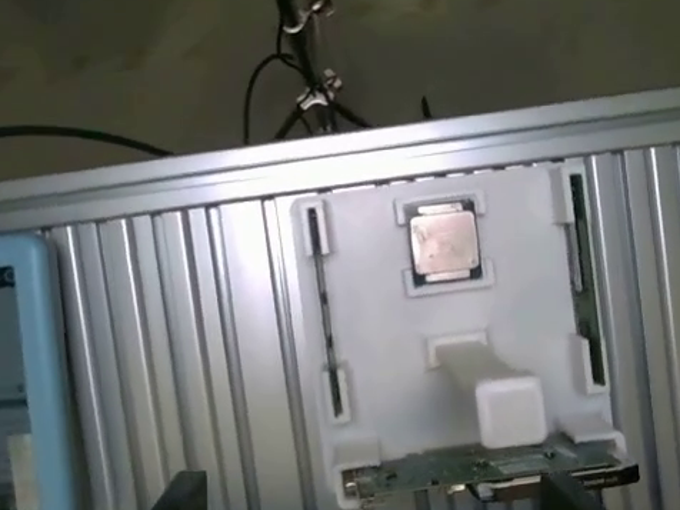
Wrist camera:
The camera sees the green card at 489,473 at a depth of 31.4 cm.
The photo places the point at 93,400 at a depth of 39.4 cm.
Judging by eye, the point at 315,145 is 38.9 cm from the camera.
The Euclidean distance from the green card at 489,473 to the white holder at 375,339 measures 11.2 cm.
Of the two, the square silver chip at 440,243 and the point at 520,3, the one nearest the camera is the square silver chip at 440,243.
